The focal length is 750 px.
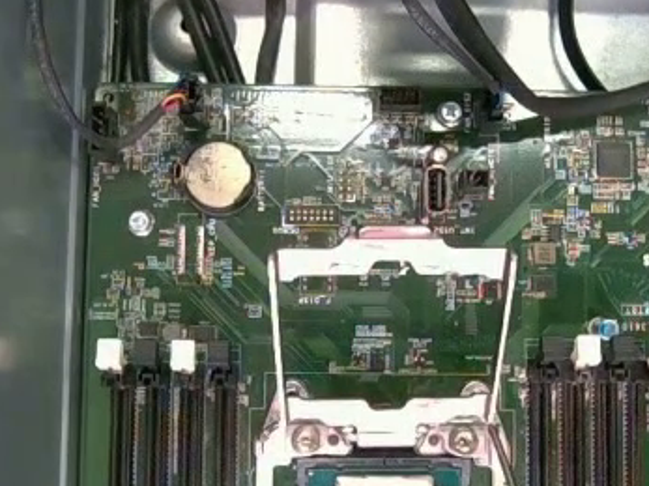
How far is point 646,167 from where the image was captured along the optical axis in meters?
0.23

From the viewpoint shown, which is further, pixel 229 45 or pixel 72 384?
pixel 229 45

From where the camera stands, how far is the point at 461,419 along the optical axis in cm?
21.6

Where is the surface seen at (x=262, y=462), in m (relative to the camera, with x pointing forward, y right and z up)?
(0.217, -0.018, -0.065)

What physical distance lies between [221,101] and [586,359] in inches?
5.29

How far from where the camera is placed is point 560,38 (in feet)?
0.80

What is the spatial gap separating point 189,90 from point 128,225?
45 millimetres

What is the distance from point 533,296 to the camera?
0.738ft

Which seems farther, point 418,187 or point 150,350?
point 418,187

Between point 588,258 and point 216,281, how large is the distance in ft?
0.38

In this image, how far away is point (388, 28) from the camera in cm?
25.3

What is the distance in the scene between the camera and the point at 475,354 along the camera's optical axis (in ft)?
0.73

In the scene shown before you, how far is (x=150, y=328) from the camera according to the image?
226 mm

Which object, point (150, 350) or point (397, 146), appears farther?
point (397, 146)

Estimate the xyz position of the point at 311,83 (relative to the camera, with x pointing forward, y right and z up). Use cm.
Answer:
(25.2, -0.4, 5.3)

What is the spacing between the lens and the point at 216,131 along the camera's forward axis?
235mm

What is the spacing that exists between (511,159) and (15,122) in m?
0.14
